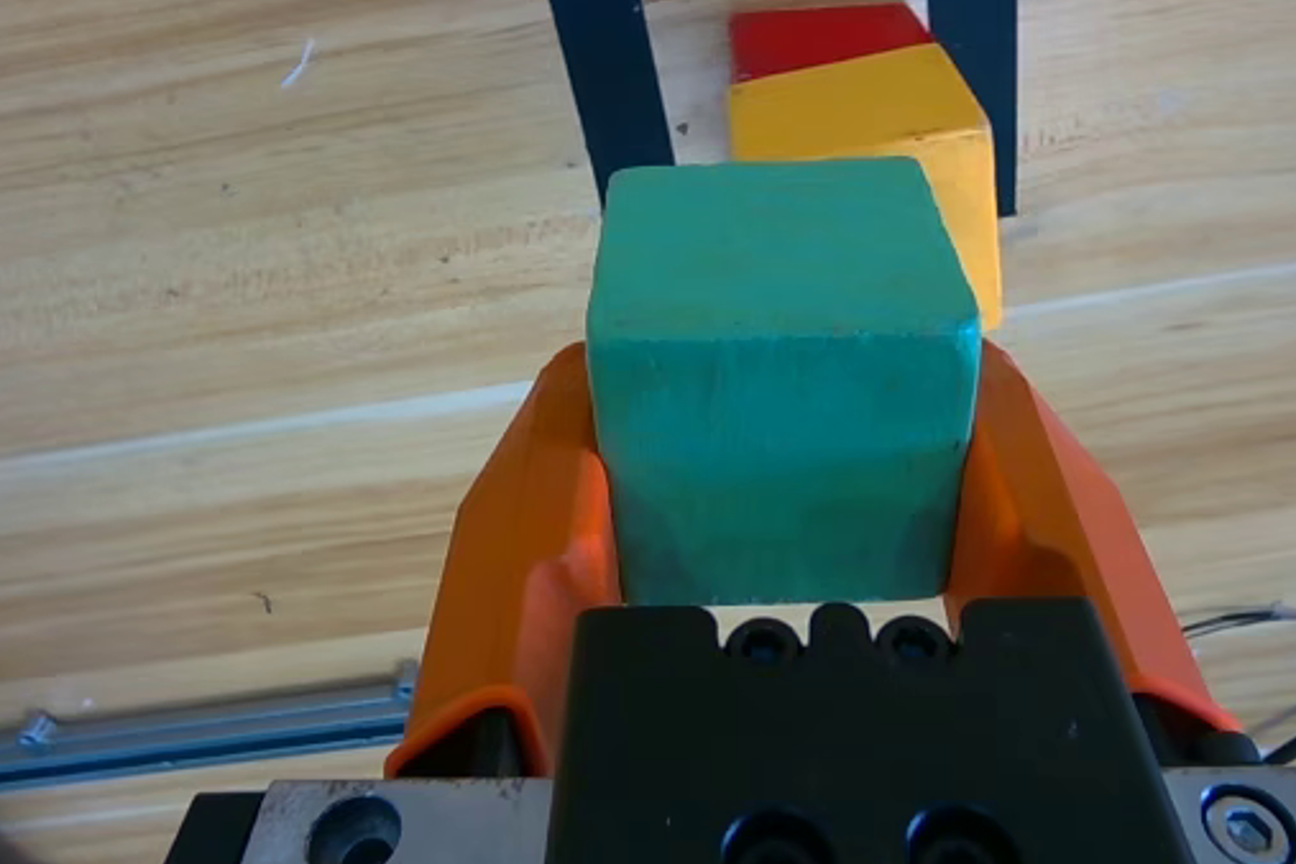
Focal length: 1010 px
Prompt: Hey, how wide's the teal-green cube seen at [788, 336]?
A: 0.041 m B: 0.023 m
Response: A

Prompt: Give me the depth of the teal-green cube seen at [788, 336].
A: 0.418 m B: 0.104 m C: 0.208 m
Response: B

